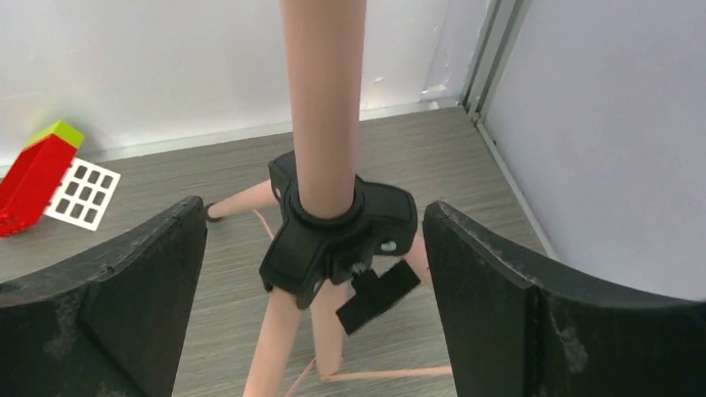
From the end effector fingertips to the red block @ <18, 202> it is 398 mm.
